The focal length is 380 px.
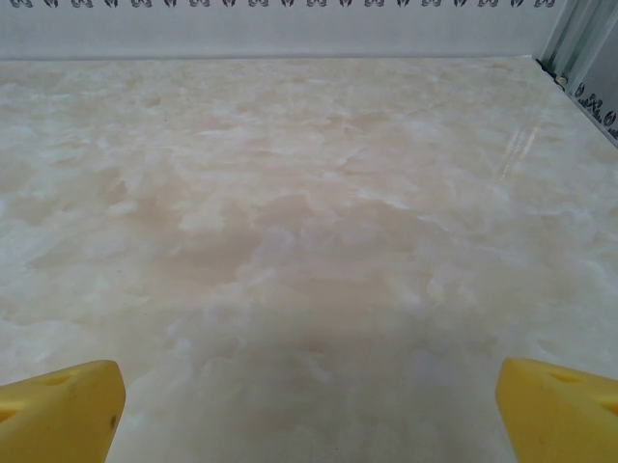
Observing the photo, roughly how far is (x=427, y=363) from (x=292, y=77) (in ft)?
0.944

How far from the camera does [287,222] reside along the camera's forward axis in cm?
23.4

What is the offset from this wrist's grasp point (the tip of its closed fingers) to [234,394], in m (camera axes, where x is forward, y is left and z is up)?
(0.072, 0.033, -0.034)

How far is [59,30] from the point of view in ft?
1.279

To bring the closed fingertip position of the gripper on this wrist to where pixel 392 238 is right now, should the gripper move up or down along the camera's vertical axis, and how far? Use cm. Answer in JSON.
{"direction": "up", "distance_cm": 3.3}

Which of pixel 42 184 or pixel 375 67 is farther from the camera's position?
pixel 375 67

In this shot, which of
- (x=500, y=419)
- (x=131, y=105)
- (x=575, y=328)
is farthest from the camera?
(x=131, y=105)

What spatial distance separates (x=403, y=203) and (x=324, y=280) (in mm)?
81

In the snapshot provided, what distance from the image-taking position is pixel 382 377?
6.75 inches

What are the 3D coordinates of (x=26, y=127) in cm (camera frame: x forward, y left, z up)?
(29.9, 22.5, 8.6)

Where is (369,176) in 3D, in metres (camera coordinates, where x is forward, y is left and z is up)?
(0.266, -0.042, 0.042)

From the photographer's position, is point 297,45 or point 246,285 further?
point 297,45

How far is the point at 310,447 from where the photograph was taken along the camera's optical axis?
0.499ft

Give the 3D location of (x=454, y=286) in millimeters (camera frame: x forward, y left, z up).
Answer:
(205, -78, -28)

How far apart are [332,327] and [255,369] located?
1.66 inches

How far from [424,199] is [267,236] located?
0.106 meters

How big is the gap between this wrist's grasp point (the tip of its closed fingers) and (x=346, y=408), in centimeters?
8.1

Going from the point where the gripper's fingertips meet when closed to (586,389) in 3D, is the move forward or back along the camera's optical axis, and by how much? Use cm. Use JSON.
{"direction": "back", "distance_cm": 2.1}

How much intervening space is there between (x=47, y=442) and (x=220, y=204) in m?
0.185

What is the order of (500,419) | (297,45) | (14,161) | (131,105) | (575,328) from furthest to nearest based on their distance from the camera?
(297,45), (131,105), (14,161), (575,328), (500,419)

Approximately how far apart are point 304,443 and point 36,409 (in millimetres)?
111

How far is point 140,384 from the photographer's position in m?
0.168

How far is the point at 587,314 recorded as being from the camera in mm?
194

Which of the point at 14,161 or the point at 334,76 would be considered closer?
the point at 14,161

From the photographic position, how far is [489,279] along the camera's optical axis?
8.19 inches

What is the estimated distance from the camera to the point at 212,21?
0.390 metres

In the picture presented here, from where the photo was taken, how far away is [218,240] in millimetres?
224
